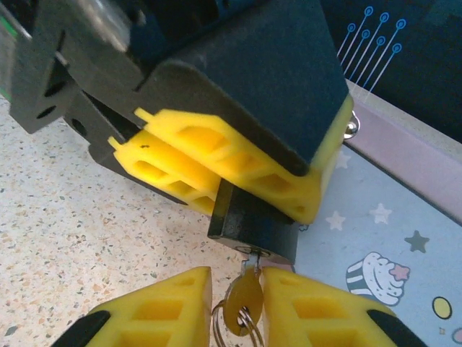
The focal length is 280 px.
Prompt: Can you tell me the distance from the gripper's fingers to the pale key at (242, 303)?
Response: 0.8 centimeters

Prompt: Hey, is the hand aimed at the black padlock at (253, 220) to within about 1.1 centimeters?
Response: No

